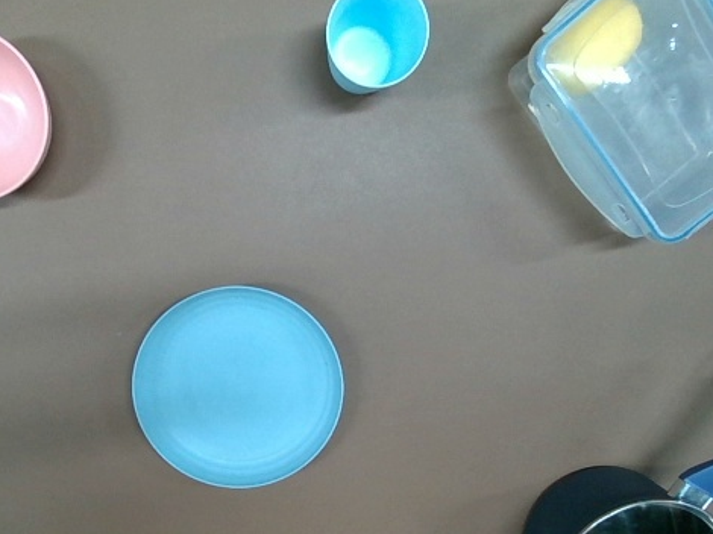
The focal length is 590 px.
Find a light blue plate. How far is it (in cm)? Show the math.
Position in the image: (238, 387)
Edge pixels: (164, 313), (311, 460)
Apparent span = √((311 − 164)² + (460 − 313)²) = 208 px
True span ≈ 20.2 cm
Depth = focal length × true span / apparent span = 590 × 20.2 / 208 = 57.3 cm
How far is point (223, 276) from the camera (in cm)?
55.6
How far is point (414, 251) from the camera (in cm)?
55.2
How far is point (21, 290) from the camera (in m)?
0.555
